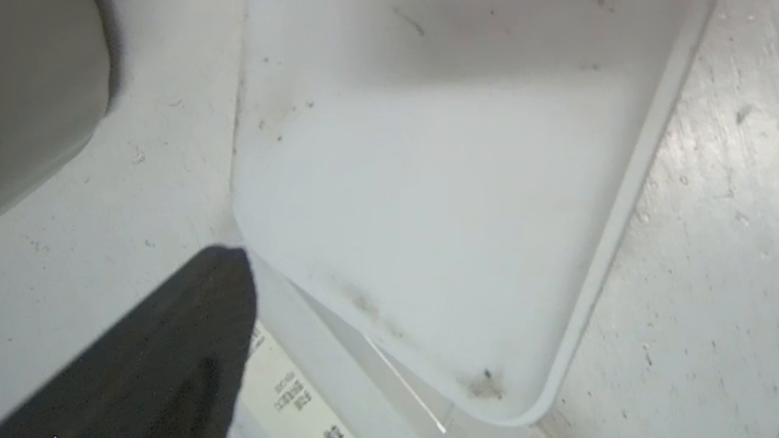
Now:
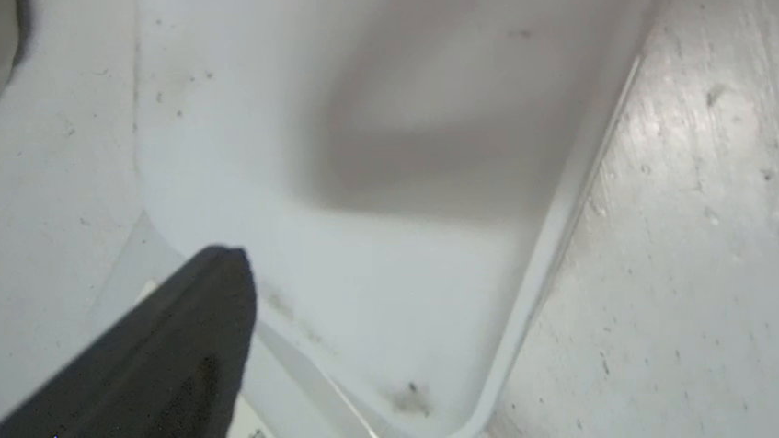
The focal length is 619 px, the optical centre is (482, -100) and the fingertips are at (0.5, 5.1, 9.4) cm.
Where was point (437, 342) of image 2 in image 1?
[509, 330]
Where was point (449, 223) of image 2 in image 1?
[516, 228]
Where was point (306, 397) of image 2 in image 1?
[380, 393]
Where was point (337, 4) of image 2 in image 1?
[431, 42]
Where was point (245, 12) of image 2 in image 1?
[338, 48]
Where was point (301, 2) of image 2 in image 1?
[399, 41]
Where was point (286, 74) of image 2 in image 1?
[374, 101]
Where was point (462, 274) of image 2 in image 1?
[527, 274]
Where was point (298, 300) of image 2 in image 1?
[382, 299]
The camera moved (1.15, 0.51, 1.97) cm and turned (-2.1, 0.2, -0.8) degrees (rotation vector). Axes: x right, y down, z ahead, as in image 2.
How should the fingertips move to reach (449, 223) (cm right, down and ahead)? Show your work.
Same point in image 1: (516, 228)
Lens distortion: small
Corrected for the turn = (516, 228) rotated by (2.1, -0.2, 0.8) degrees = (509, 200)
Disparity in x = 509 - 449 = 60 px
Pixels from centre = 509 - 482 = 27 px
Depth = (focal length * move right - pixels from centre * move ahead) / disparity = (619 * 1.15 - 27 * 1.97) / 60 = (711.85 - 53.19) / 60 = 658.66 / 60 = 11.0 cm
Right of the camera ≈ -0.6 cm
Down from the camera ≈ 5.3 cm
From the fingertips = (right, down, depth) - fingertips = (-0.6, 5.3, 11.0) - (0.5, 5.1, 9.4) = (-1.1, 0.2, 1.6) cm
Would closing now pinch that exact spot? maybe
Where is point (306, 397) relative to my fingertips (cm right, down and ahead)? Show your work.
Same point in image 1: (380, 393)
Lens distortion: small
Corrected for the turn = (380, 393) rotated by (2.1, -0.2, 0.8) degrees = (374, 356)
Disparity in x = 374 - 306 = 68 px
Pixels from centre = 374 - 482 = -108 px
Depth = (focal length * move right - pixels from centre * move ahead) / disparity = (619 * 1.15 - (-108) * 1.97) / 68 = (711.85 - (-212.76)) / 68 = 924.61 / 68 = 13.6 cm
Right of the camera ≈ -3.9 cm
Down from the camera ≈ 10.2 cm
From the fingertips = (right, down, depth) - fingertips = (-3.9, 10.2, 13.6) - (0.5, 5.1, 9.4) = (-4.4, 5.1, 4.2) cm
Would closing now pinch that exact spot? no
